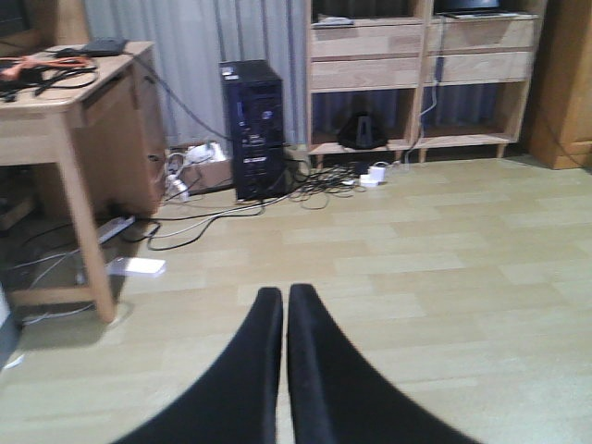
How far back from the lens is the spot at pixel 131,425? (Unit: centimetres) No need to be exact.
113
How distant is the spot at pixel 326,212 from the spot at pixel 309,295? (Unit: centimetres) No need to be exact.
191
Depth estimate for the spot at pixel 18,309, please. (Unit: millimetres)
1493
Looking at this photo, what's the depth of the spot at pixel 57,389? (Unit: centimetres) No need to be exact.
124
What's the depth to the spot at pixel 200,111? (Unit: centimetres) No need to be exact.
264
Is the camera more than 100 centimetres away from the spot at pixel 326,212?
yes
